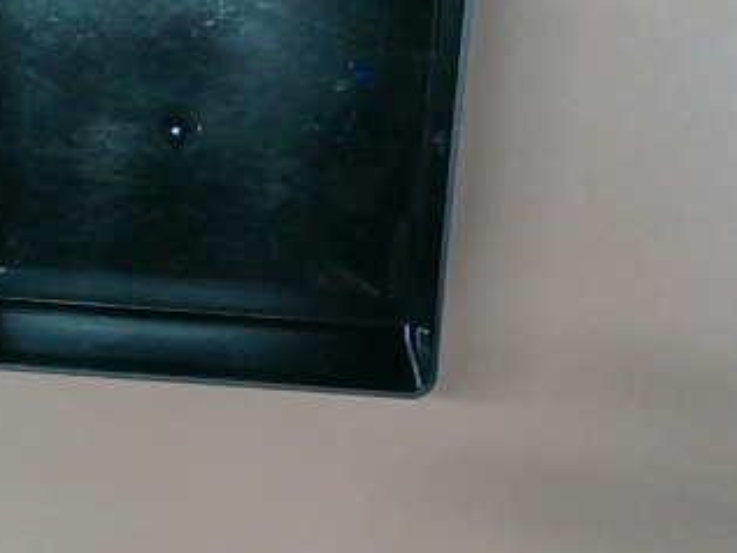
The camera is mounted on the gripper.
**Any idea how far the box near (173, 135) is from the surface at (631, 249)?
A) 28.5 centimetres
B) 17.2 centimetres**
A

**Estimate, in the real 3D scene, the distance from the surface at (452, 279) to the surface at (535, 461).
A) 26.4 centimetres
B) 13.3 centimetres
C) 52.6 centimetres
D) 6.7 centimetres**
B

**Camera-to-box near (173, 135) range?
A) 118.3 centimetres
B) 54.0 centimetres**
B

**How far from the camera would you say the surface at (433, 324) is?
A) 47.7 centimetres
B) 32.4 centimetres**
A

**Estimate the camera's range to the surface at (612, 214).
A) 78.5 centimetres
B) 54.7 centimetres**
B

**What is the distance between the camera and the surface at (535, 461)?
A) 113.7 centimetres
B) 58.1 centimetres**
B

